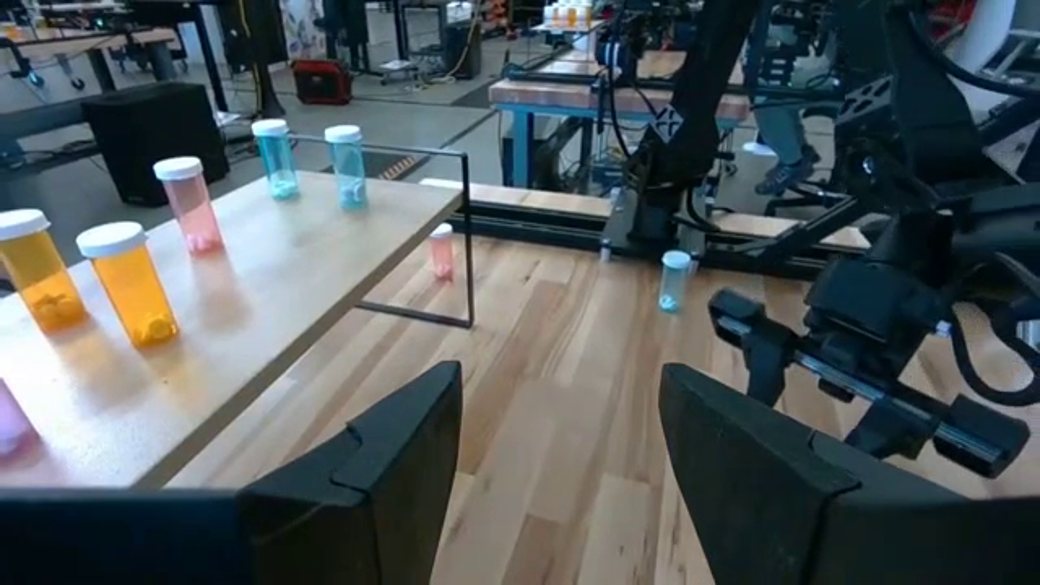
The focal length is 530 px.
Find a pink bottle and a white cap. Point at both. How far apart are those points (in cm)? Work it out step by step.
Pink bottle: at (179, 171), depth ≈ 33.3 cm
White cap: at (106, 241), depth ≈ 24.4 cm
Offset in the image plane ≈ 5.9 cm
Depth offset = 33.3 − 24.4 = 8.9 cm
Straight-line distance = √(offset in the image plane² + depth offset²) = √(5.9² + 8.9²) = 10.7 cm
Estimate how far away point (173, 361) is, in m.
0.264
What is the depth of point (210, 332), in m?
0.286
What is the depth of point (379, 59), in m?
5.528
